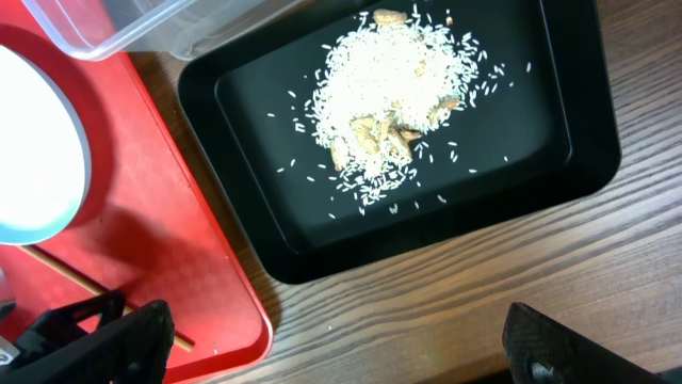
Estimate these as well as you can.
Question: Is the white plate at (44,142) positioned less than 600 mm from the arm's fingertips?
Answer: Yes.

